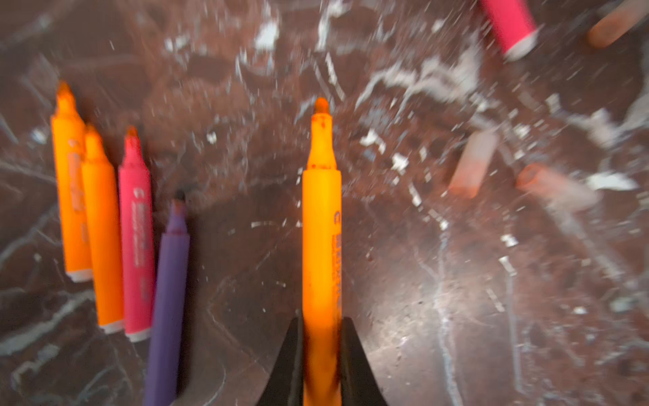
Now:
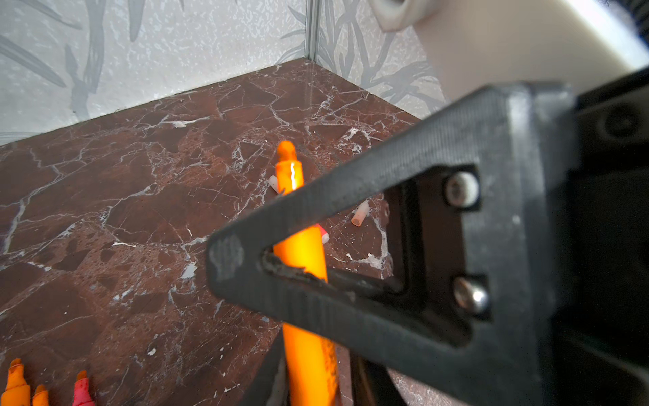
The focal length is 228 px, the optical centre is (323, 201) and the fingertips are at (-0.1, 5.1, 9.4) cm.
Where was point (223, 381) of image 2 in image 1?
[297, 211]
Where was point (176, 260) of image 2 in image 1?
[249, 12]
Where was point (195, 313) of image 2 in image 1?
[270, 107]
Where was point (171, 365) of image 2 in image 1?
[234, 164]
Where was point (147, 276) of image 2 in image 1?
[209, 26]
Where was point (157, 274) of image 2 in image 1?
[221, 27]
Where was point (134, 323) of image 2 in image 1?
[190, 90]
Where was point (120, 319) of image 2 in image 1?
[175, 79]
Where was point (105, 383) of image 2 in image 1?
[161, 154]
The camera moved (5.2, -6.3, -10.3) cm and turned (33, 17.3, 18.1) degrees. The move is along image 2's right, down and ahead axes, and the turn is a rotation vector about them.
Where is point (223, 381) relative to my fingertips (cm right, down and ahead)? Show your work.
Match in image 1: (297, 211)
Lens distortion: small, but non-square pixels can throw off triangulation
Depth by eye ≈ 21.3 cm
Right of the camera ≈ -9.3 cm
Down from the camera ≈ 15.7 cm
Offset = (right, down, depth) − fingertips = (-9.3, 15.7, 21.3) − (-0.1, 5.1, 9.4) = (-9.2, 10.6, 11.9) cm
Between the fingers? no
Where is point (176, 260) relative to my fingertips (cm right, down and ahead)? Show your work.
Match in image 1: (249, 12)
Lens distortion: small, but non-square pixels can throw off triangulation
Depth by eye ≈ 27.6 cm
Right of the camera ≈ -17.8 cm
Down from the camera ≈ 6.7 cm
Offset = (right, down, depth) − fingertips = (-17.8, 6.7, 27.6) − (-0.1, 5.1, 9.4) = (-17.7, 1.6, 18.2) cm
Between the fingers? no
